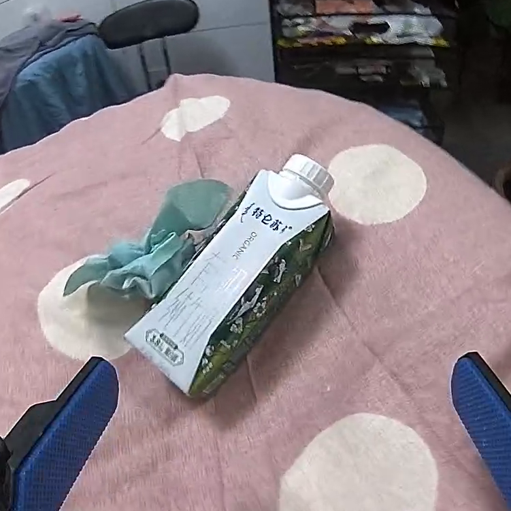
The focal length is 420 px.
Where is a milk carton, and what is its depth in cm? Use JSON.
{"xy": [240, 281], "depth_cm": 19.1}
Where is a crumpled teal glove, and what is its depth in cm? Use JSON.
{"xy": [155, 243], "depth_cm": 20.0}
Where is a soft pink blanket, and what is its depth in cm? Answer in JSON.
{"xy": [216, 499], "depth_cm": 15.0}
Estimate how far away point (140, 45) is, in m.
1.157
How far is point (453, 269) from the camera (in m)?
0.200
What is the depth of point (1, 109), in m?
0.695
